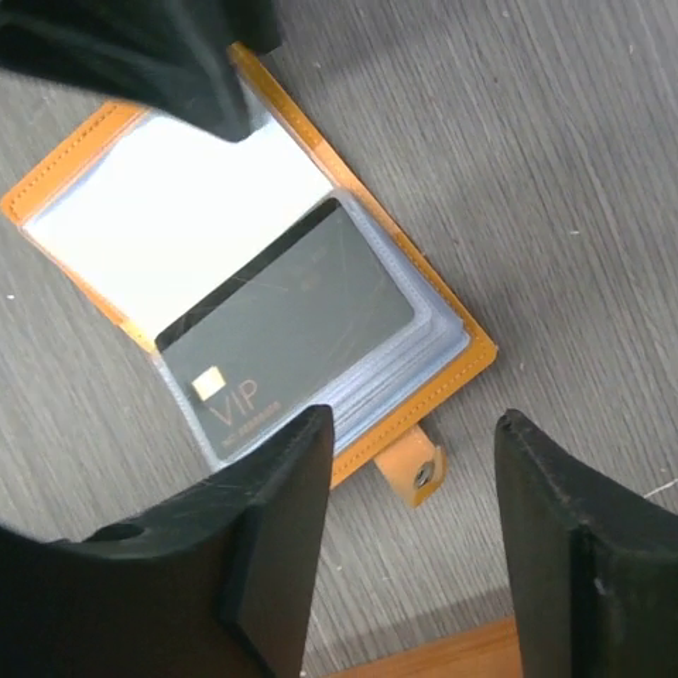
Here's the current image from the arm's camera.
The off-center distance of the orange cover at pixel (82, 149) from the gripper centerline is 4.7 inches to the left.
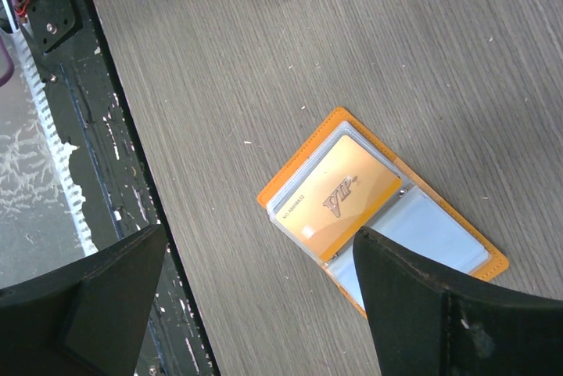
The off-center distance of the card holder at pixel (344, 187) from the gripper centerline is 2.5 inches to the right.
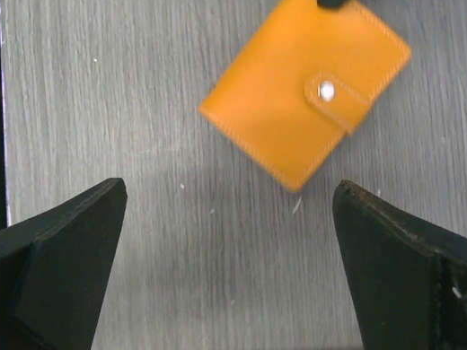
The off-center distance of the orange cover at pixel (321, 58) from the gripper centerline is 2.0 inches to the right.
